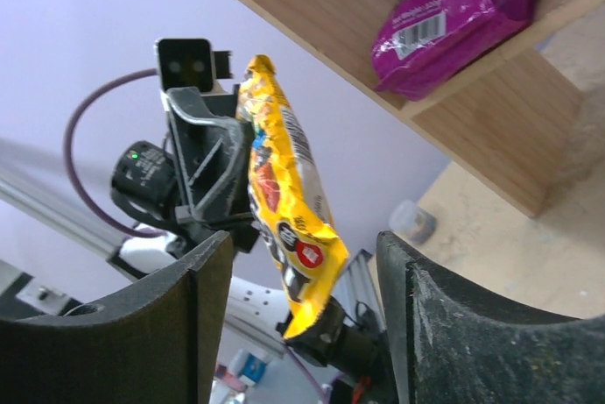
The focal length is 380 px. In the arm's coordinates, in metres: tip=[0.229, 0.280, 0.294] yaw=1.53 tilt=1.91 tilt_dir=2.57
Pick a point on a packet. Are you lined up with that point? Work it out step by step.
Packet: at (289, 206)
Spot straight below the gripper: (304, 238)
Error right in the picture ≈ 0.009 m, after correcting for the viewing angle (in raw pixels, the point is left of the landing spot)
Error up in the picture ≈ -0.006 m, after correcting for the viewing angle (in raw pixels, the point is above the landing spot)
Picture right, in the arm's axes = (cos(yaw), sin(yaw)) = (cos(1.53), sin(1.53)) = (0.041, 0.999)
Picture up, in the arm's axes = (-sin(yaw), cos(yaw)) = (-0.999, 0.041)
Move = error right × picture right + error up × picture up = 0.009 × (0.041, 0.999) + (-0.006) × (-0.999, 0.041) = (0.006, 0.009) m
Goal = tip + move = (0.229, 0.280) + (0.006, 0.009) = (0.235, 0.289) m
Distance to move = √(0.006² + 0.009²) = 0.011 m
Lined up (within 0.02 m)? 0.011 < 0.02, so yes
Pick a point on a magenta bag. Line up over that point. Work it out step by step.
Magenta bag: at (452, 18)
Spot straight below the gripper: (304, 238)
Error right in the picture ≈ 0.149 m
Error up in the picture ≈ 0.158 m
Picture right, in the arm's axes = (cos(yaw), sin(yaw)) = (cos(1.53), sin(1.53)) = (0.041, 0.999)
Picture up, in the arm's axes = (-sin(yaw), cos(yaw)) = (-0.999, 0.041)
Move = error right × picture right + error up × picture up = 0.149 × (0.041, 0.999) + 0.158 × (-0.999, 0.041) = (-0.152, 0.155) m
Goal = tip + move = (0.229, 0.280) + (-0.152, 0.155) = (0.077, 0.435) m
Distance to move = √((-0.152)² + 0.155²) = 0.217 m
Already lined up (within 0.02 m)? 0.217 ≥ 0.02, so no
